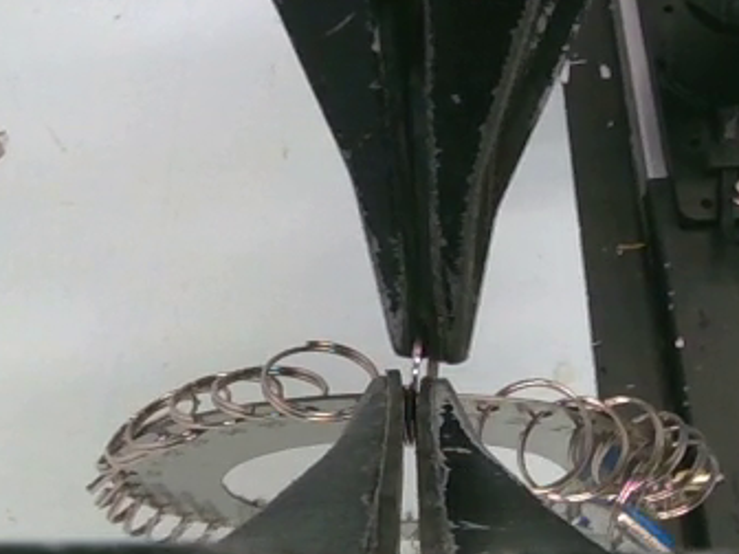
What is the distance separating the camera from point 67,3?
585 mm

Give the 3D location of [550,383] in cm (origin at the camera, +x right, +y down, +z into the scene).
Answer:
(8.8, 5.1, 40.9)

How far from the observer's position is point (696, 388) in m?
0.405

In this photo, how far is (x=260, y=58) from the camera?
543 millimetres

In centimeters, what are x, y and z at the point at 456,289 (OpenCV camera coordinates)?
(1.5, 0.2, 14.3)

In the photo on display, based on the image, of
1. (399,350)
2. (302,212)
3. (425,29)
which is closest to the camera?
(425,29)

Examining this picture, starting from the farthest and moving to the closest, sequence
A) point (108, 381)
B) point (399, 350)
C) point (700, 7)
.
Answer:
1. point (108, 381)
2. point (700, 7)
3. point (399, 350)

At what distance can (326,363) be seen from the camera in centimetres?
44.1

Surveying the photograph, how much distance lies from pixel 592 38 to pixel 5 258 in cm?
37.1

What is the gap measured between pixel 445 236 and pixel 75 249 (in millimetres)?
397

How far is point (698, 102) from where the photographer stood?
1.528 ft

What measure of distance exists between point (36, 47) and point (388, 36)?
0.515m

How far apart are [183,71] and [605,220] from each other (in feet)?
0.902

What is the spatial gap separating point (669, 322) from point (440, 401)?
1.081 feet

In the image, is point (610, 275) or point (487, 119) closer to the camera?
point (487, 119)

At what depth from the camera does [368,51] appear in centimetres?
11.7

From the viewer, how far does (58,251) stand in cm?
49.0

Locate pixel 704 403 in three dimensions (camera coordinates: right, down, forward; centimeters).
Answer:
(16.1, 6.1, 40.1)

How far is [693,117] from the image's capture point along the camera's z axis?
46.7cm

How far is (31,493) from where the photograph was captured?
1.394 feet

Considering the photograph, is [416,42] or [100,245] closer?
[416,42]

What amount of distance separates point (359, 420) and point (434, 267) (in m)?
0.032

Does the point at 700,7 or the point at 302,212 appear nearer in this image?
the point at 700,7
